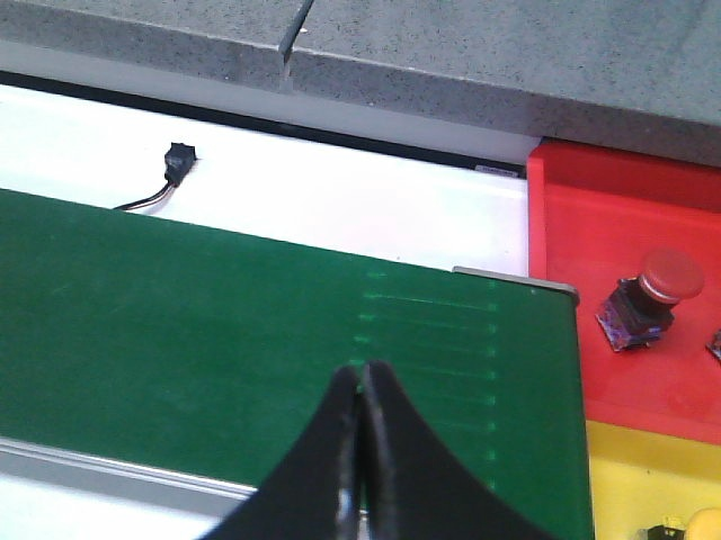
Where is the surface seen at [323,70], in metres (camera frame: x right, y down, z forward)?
(-0.033, -0.152, 0.447)

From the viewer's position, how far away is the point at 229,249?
1.131 ft

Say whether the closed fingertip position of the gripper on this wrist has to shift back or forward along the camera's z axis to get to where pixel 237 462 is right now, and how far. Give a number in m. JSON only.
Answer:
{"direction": "forward", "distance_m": 0.151}

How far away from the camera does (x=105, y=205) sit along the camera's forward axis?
44.4cm

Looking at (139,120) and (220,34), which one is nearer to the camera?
(220,34)

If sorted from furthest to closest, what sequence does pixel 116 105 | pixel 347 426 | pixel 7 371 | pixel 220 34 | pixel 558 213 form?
1. pixel 116 105
2. pixel 558 213
3. pixel 220 34
4. pixel 7 371
5. pixel 347 426

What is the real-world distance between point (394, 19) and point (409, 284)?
0.853ft

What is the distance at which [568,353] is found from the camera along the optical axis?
318mm

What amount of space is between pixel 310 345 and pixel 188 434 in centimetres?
7.6

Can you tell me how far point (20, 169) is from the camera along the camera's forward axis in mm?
460

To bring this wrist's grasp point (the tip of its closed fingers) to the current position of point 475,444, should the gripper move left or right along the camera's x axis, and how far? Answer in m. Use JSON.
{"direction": "right", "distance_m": 0.056}

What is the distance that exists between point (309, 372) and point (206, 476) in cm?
7.1

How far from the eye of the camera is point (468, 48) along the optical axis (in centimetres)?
45.8

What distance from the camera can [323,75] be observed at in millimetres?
452

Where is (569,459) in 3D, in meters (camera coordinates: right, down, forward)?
(0.103, 0.102, 0.281)

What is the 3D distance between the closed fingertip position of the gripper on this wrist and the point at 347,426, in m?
0.030

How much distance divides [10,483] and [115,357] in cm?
10.7

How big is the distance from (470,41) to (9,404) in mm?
414

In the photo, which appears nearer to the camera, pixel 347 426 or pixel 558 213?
pixel 347 426

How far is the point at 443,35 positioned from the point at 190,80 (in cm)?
22.5

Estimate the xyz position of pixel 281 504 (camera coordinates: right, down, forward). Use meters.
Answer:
(-0.010, 0.030, 0.068)

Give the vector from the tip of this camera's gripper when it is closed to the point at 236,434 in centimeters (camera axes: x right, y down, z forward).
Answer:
(-6.5, 5.6, 15.9)

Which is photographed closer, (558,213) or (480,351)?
(480,351)

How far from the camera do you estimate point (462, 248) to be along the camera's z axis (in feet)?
1.470

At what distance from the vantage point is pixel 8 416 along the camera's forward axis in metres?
0.273

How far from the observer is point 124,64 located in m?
0.495

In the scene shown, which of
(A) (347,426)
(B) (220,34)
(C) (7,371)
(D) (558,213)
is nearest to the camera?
(A) (347,426)
